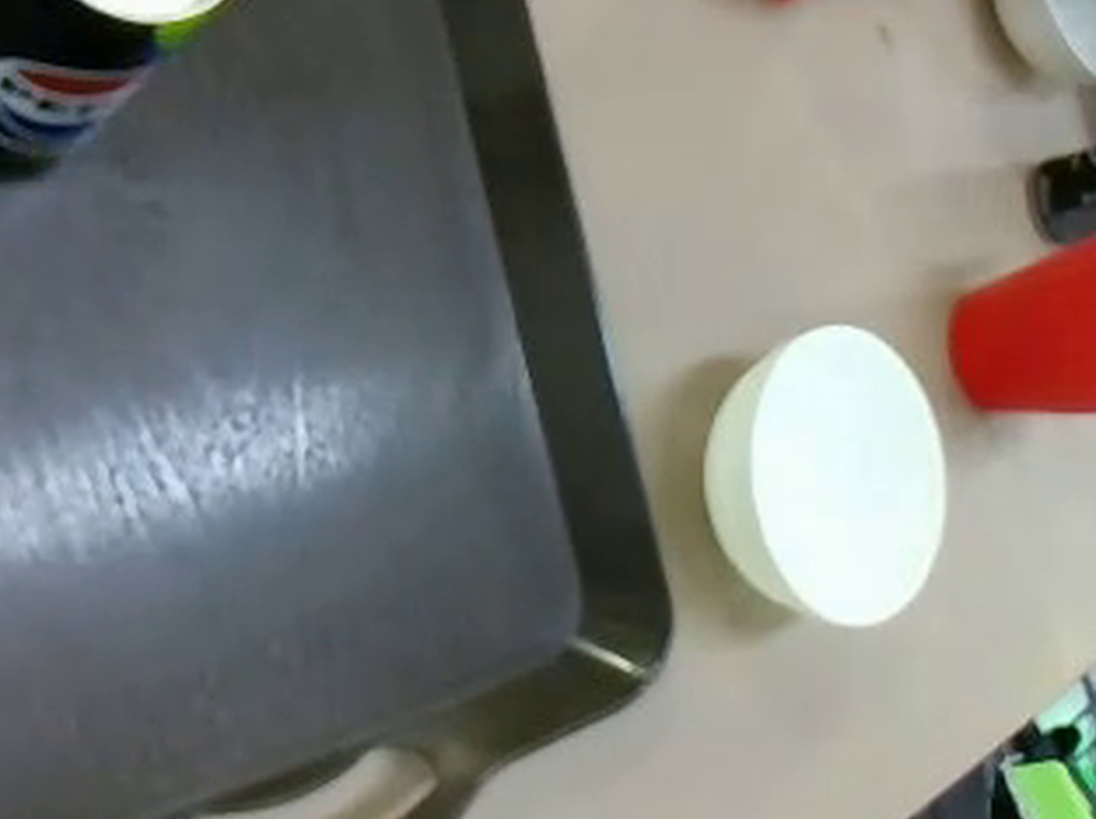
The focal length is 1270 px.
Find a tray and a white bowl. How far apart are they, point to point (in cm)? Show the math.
Tray: pixel (159, 477), depth: about 34.6 cm
White bowl: pixel (821, 477), depth: about 46.2 cm
Difference across the image: about 20.8 cm
Depth difference = 46.2 - 34.6 = 11.6 cm
Total distance = sqrt(difference across the image^2 + depth difference^2) = sqrt(20.8^2 + 11.6^2) = 23.8 cm
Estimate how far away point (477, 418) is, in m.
0.420
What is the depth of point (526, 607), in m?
0.421
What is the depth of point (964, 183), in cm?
63.8
